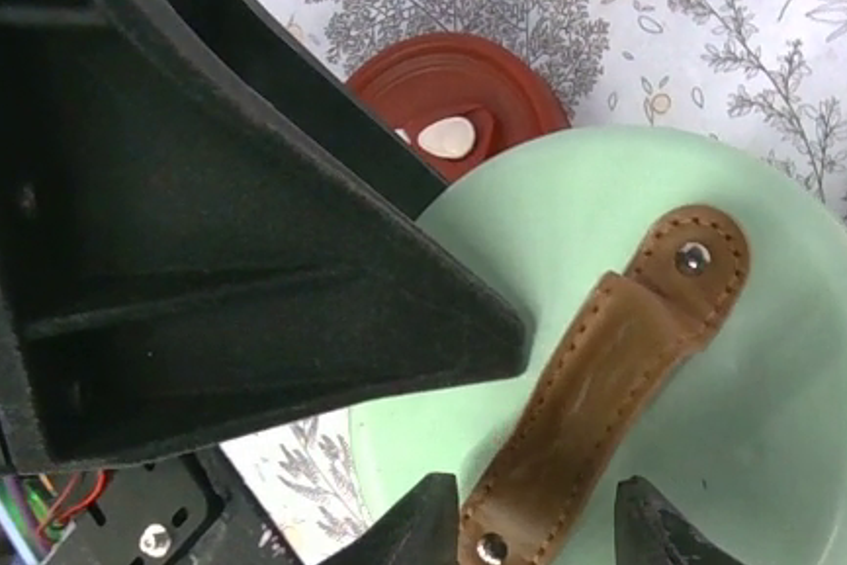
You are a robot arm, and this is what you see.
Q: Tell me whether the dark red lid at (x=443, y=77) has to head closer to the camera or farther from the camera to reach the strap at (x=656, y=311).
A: closer
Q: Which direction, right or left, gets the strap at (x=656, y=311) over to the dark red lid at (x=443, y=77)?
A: left
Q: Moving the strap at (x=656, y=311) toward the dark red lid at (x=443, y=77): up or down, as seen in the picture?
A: up
